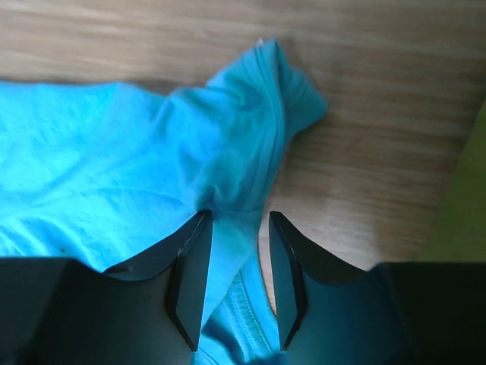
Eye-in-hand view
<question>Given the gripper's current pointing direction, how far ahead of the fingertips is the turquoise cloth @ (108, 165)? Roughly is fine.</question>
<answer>3cm</answer>
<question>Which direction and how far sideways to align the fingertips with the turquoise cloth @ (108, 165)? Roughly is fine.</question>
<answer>7cm left</answer>
